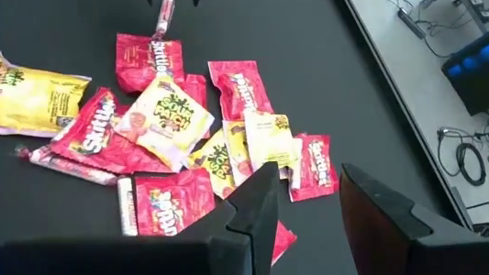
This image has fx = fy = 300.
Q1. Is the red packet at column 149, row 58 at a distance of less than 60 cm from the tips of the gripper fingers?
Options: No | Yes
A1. Yes

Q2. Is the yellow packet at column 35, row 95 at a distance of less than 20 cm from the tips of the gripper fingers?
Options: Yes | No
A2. No

